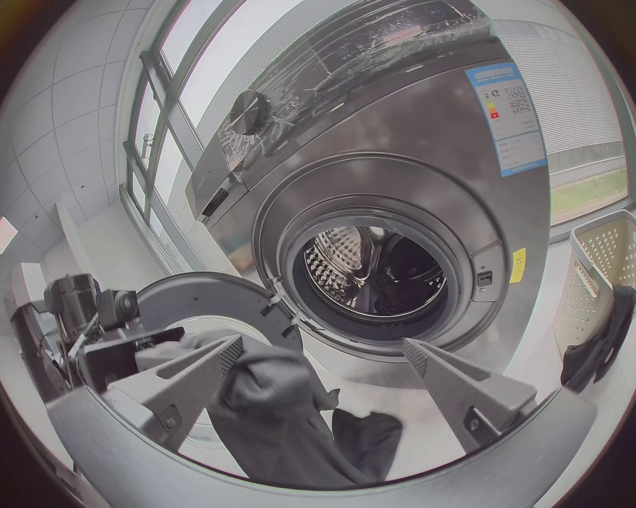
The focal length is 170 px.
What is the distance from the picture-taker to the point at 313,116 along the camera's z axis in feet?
0.507

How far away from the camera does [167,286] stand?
0.817 ft

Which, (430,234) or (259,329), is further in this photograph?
(259,329)

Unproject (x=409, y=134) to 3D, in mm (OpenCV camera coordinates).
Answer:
(89, -115, 134)

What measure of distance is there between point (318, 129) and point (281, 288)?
32.0 centimetres

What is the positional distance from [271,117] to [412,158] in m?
0.166

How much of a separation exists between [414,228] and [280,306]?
1.047 feet

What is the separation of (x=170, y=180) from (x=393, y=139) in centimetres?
229.2

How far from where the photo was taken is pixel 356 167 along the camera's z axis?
0.178 metres

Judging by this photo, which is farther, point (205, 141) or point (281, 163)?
point (205, 141)

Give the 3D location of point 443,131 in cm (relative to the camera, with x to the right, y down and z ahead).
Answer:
(11.8, -11.5, 11.9)

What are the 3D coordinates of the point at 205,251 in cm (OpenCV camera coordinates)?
(-135.7, -2.9, 184.3)

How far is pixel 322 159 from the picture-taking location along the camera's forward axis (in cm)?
18.6

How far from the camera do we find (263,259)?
34.4 cm

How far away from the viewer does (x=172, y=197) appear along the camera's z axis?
161.0 cm

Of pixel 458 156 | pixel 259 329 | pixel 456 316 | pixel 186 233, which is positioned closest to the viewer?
pixel 458 156

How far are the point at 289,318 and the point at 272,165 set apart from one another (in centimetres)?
32.4

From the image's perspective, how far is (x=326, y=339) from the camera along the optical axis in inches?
17.30

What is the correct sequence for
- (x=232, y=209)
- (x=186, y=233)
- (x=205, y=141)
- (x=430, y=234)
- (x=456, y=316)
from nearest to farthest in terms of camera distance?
(x=430, y=234) < (x=456, y=316) < (x=232, y=209) < (x=205, y=141) < (x=186, y=233)

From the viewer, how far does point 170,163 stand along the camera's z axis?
1.308 meters

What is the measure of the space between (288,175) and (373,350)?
41.6cm

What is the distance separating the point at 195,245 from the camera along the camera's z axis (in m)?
1.917

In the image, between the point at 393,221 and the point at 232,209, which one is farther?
the point at 232,209
